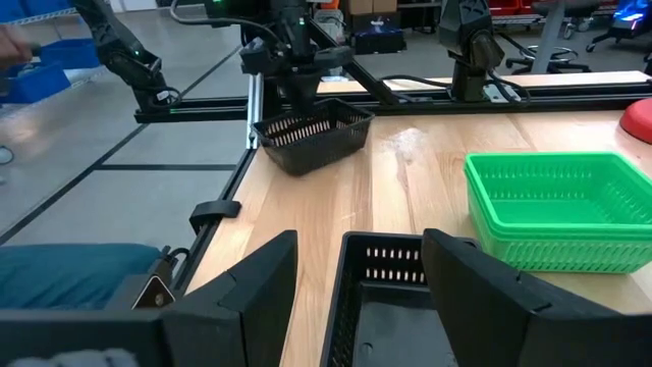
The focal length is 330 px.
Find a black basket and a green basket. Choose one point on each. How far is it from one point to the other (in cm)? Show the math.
Black basket: pixel (307, 142), depth ~ 42.9 cm
Green basket: pixel (560, 204), depth ~ 36.0 cm
Gap across the image ~ 29.1 cm
Depth gap = 42.9 - 36.0 = 6.9 cm
Distance = sqrt(gap across the image**2 + depth gap**2) = sqrt(29.1**2 + 6.9**2) = 29.9 cm
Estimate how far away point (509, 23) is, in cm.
327.5
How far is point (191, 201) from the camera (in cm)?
179.5
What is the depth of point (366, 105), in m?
0.587
